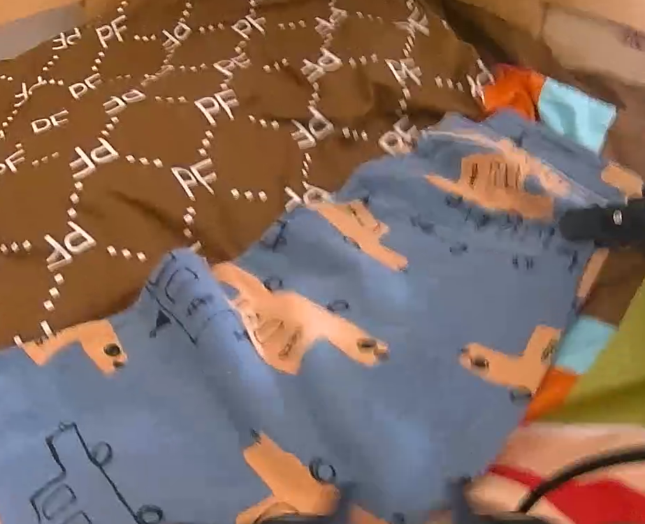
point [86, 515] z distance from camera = 165 mm.
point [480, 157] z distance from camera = 331 mm.
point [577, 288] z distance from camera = 251 mm.
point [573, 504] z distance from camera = 164 mm.
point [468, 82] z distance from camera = 381 mm.
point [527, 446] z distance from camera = 196 mm.
